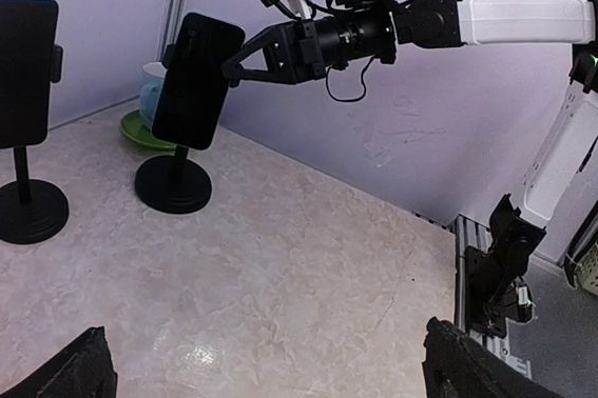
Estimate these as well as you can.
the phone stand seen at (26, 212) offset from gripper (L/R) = 11.2 in to the left
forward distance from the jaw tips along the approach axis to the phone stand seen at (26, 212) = 10.2 in
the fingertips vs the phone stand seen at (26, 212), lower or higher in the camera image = lower
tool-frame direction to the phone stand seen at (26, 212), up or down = down
